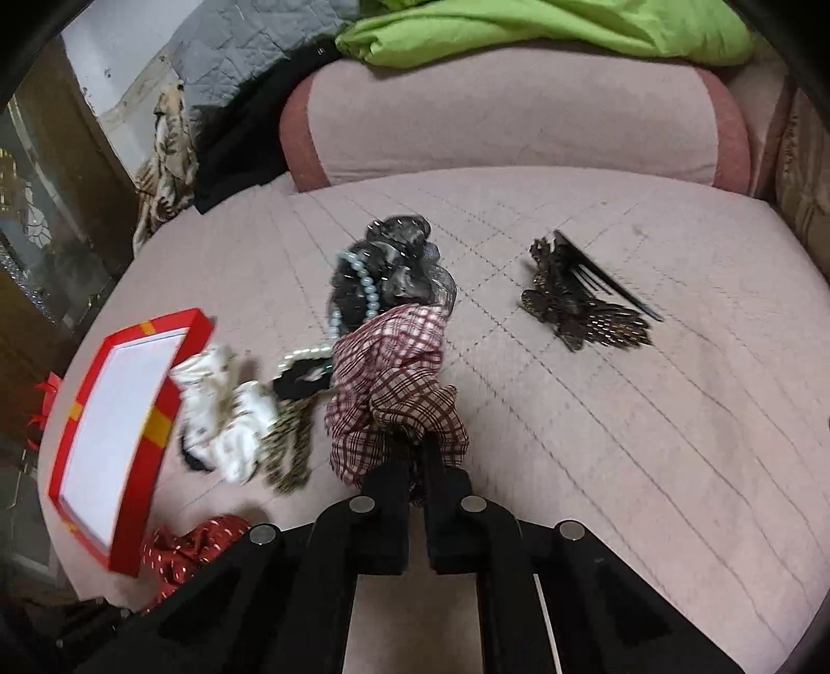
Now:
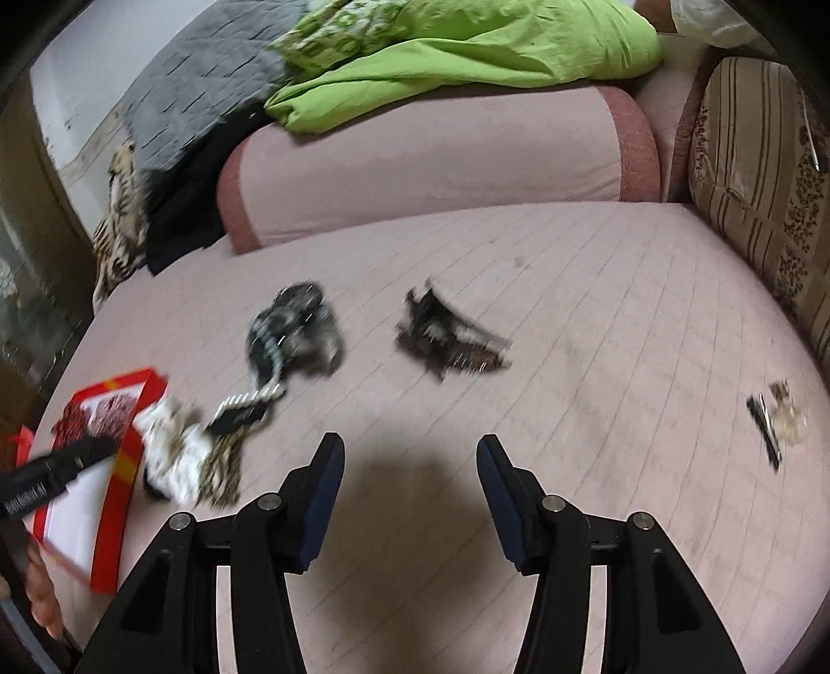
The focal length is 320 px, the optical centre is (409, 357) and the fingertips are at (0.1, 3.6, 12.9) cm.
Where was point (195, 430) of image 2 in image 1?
[252, 387]
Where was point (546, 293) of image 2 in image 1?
[669, 269]
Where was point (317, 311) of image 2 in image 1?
[424, 248]
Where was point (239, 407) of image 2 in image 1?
[317, 361]
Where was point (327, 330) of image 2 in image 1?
[438, 272]
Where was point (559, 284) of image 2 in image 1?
[680, 261]
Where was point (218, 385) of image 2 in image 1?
[281, 332]
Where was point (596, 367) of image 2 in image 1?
[729, 360]
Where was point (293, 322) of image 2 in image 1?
[396, 258]
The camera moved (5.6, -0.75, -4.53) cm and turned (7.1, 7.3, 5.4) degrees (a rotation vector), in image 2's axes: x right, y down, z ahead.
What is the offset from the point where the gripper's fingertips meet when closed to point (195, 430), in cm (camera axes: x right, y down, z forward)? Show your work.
In image 1: (252, 387)
Lens distortion: too large to triangulate
Depth by eye ≈ 22.7 cm
Right of the camera ≈ -18.5 cm
Down from the camera ≈ 6.3 cm
From the fingertips = (right, down, depth) - fingertips = (-18.5, 6.3, 22.7) - (0.1, 3.6, 12.9) = (-18.6, 2.7, 9.8) cm
If I closed now, would that point be between the fingertips? no
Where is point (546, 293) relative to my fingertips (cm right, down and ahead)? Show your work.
In image 1: (669, 269)
Lens distortion: too large to triangulate
Depth by eye ≈ 26.8 cm
Right of the camera ≈ 12.5 cm
Down from the camera ≈ -5.9 cm
From the fingertips = (right, down, depth) - fingertips = (12.5, -5.9, 26.8) - (0.1, 3.6, 12.9) = (12.4, -9.5, 13.9) cm
If I closed now, would that point be between the fingertips? no
